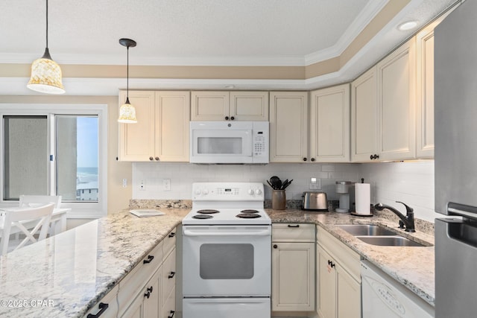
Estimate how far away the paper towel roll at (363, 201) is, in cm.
233.0
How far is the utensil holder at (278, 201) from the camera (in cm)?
275.6
